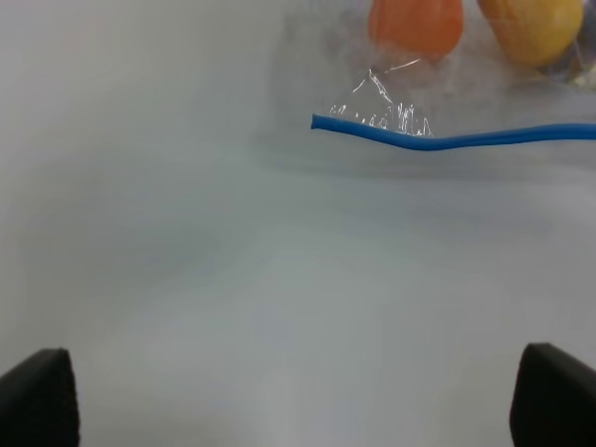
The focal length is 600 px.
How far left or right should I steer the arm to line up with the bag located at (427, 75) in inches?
4.8 in right

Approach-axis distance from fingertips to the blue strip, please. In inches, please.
around 14.7 in

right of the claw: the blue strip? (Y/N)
Y

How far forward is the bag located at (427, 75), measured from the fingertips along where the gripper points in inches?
around 16.9 in

